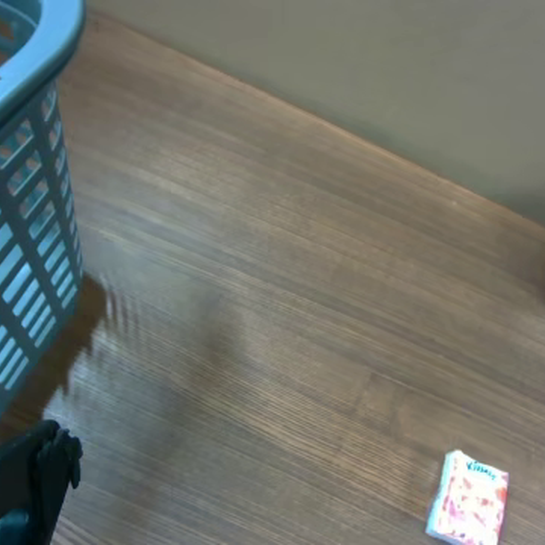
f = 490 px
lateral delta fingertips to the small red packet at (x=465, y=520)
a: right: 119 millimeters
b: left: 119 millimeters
a
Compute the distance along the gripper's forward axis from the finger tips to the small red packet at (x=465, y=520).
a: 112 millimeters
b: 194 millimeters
b
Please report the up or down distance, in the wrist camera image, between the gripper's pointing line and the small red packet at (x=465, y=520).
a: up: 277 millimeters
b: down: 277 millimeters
b
